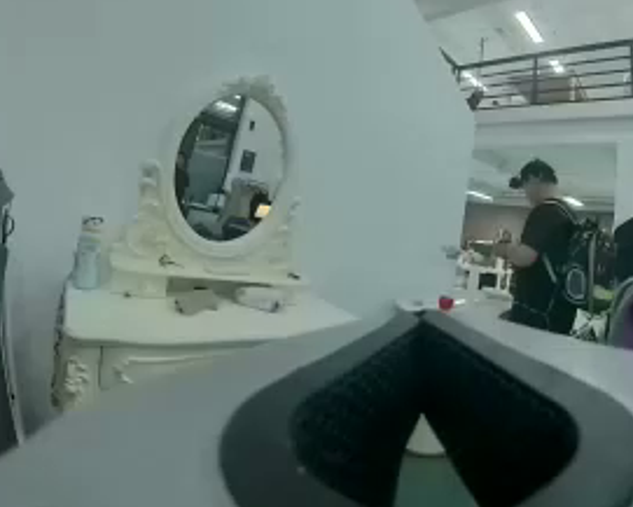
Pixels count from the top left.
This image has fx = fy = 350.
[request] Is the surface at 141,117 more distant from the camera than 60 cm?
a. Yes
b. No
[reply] a
